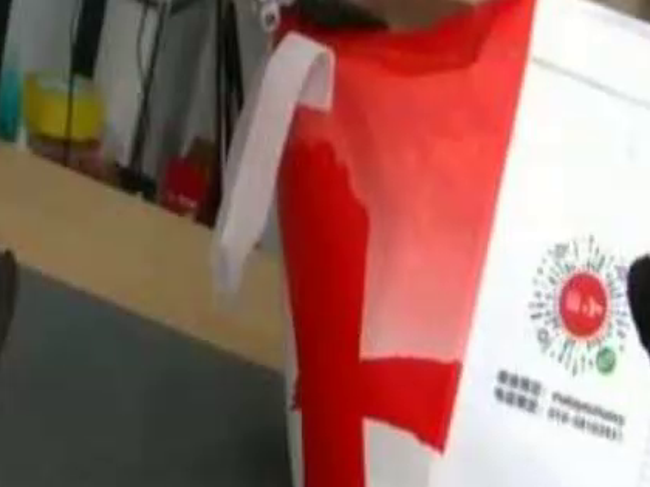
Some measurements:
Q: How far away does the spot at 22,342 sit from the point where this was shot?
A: 549 millimetres
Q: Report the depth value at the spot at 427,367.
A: 331 millimetres
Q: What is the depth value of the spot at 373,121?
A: 338 millimetres
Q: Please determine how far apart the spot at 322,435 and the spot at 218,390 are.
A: 251 millimetres
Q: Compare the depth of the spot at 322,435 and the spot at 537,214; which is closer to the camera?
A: the spot at 537,214
